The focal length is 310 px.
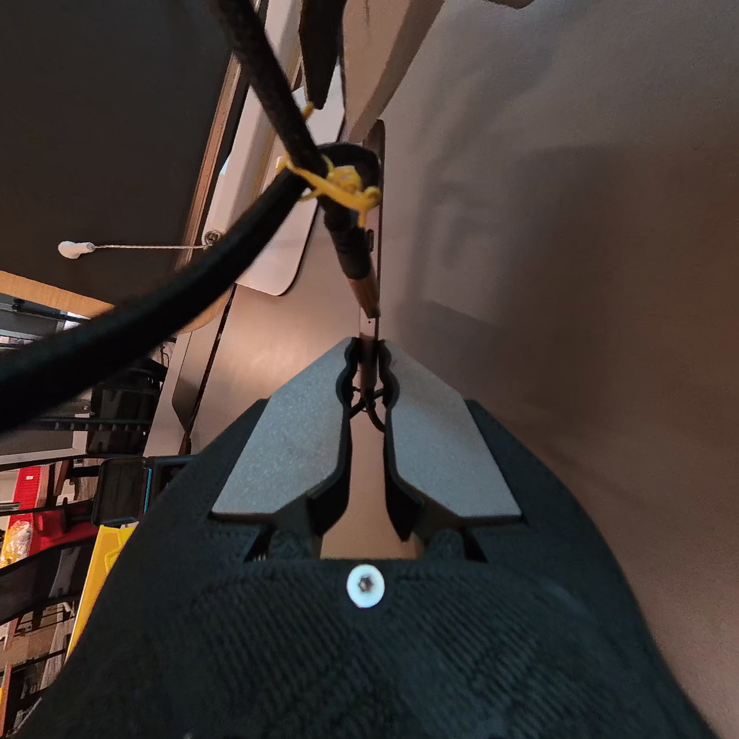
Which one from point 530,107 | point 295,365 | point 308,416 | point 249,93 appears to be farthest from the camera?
point 295,365

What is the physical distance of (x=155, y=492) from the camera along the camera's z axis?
0.35 meters

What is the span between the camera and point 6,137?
7.16 inches

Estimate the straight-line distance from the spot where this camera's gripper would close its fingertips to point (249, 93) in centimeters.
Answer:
17.3

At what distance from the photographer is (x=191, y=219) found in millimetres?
209

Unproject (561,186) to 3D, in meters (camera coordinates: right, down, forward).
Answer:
(0.093, -0.089, 0.150)

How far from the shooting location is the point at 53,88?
18.2cm

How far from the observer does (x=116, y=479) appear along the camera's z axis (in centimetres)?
36.9

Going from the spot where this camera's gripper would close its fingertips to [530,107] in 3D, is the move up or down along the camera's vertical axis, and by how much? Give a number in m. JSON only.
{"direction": "up", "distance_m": 0.126}

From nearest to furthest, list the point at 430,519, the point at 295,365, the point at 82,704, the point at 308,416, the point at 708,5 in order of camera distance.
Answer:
the point at 82,704
the point at 430,519
the point at 308,416
the point at 708,5
the point at 295,365

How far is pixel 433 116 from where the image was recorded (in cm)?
21.3

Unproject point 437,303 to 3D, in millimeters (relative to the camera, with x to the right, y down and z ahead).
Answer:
(41, -40, 189)

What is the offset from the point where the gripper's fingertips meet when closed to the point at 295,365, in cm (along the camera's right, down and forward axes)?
(-6.8, 1.1, 13.0)

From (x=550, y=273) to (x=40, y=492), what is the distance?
2923mm

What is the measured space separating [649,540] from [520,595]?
104 millimetres

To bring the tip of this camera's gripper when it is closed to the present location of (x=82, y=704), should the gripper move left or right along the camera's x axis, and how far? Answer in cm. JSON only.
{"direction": "left", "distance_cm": 3.6}

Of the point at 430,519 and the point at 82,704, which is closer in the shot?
the point at 82,704

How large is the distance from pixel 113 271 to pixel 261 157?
4.90 inches

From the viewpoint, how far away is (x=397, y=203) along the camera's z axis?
0.735ft

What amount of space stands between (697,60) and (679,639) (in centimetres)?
21.6

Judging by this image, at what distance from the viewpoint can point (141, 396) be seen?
6.122 feet

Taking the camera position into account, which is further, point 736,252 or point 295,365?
point 295,365

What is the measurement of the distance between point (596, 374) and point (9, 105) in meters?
0.34

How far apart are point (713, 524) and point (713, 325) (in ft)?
0.22

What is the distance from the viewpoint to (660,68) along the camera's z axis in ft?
0.43

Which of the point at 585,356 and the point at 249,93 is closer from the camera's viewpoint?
the point at 585,356

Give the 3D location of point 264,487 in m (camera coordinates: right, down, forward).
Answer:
(-0.023, 0.026, 0.069)
